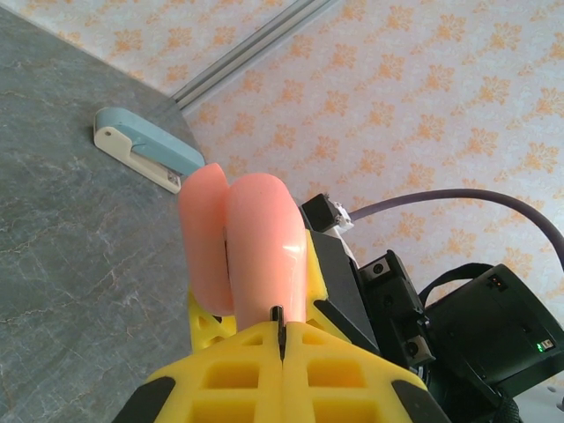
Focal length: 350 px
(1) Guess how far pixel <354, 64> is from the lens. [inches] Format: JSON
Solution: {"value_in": 27.1}
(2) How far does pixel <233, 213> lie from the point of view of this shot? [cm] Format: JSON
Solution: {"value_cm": 9.7}
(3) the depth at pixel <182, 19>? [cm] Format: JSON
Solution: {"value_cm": 59.5}
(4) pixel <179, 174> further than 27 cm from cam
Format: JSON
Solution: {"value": true}
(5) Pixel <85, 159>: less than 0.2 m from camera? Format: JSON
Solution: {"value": false}
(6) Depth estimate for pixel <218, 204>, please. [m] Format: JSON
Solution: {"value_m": 0.103}
